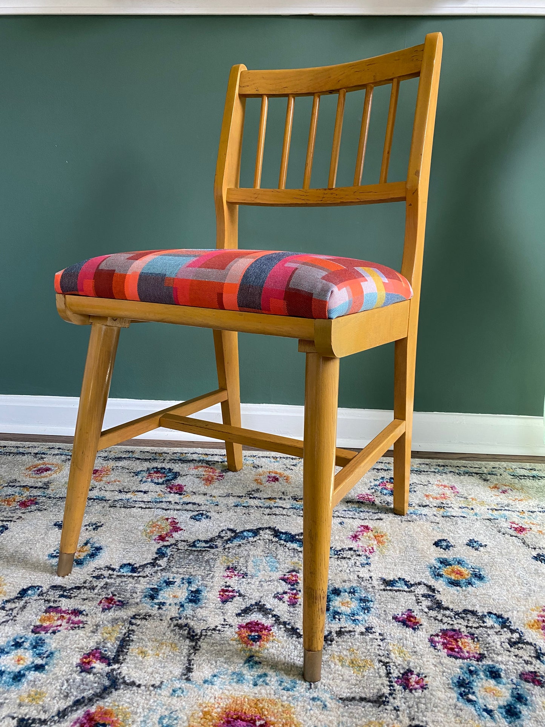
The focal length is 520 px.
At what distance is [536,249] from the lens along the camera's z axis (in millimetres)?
1299

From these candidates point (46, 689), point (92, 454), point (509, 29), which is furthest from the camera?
point (509, 29)

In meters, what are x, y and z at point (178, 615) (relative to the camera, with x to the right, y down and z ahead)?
(-0.13, 0.35, 0.72)

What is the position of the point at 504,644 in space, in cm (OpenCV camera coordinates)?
(30, 36, 67)

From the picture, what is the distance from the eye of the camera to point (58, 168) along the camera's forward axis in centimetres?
137

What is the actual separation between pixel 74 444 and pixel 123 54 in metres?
1.04

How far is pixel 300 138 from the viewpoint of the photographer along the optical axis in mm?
1288

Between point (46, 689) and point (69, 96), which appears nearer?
point (46, 689)

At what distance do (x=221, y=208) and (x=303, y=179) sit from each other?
288mm

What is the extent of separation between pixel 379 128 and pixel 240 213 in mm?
392

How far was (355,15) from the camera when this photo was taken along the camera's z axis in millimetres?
1239

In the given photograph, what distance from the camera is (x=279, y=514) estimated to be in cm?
102

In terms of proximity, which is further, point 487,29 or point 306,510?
point 487,29

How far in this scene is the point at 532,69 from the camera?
1.23m

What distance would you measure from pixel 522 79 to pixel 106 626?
1418 mm

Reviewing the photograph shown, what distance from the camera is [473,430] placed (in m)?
1.39

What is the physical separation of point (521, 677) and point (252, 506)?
551 millimetres

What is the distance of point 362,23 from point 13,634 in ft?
4.61

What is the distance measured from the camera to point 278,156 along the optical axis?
1.29 m

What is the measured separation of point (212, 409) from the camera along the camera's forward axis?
1.44m

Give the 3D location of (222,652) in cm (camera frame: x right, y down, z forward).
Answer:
(-6, 36, 65)

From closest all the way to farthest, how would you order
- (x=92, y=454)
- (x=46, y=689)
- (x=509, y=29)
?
1. (x=46, y=689)
2. (x=92, y=454)
3. (x=509, y=29)

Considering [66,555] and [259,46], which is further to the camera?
[259,46]
